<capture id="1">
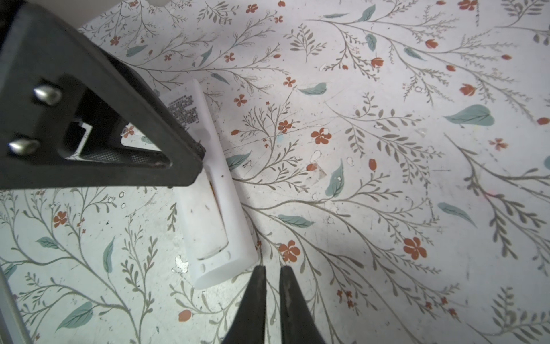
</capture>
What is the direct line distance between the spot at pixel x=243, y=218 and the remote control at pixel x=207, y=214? 0.027 metres
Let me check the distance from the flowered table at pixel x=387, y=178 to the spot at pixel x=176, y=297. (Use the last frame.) 0.189 metres
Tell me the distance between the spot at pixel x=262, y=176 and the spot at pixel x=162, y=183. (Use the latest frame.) 0.086 metres
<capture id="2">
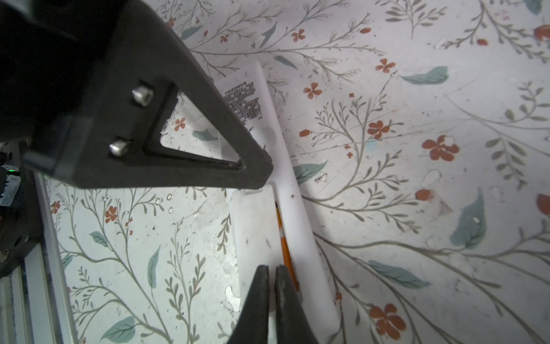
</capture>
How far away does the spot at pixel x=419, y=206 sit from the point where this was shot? 0.111 metres
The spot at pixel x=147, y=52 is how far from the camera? 0.063 metres
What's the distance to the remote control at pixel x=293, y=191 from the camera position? 0.118 metres
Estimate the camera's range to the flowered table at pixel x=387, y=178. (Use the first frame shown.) 0.154 metres
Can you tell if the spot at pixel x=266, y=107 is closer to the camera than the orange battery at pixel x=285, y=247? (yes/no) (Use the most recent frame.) No
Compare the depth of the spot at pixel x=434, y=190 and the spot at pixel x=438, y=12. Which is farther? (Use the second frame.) The spot at pixel x=438, y=12
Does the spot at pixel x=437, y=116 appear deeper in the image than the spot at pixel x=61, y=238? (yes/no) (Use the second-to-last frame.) No
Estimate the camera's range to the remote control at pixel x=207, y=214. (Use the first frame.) 0.143 metres
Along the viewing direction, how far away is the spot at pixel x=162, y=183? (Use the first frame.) 0.103 metres
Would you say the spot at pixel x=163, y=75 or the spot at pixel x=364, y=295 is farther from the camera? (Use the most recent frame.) The spot at pixel x=364, y=295
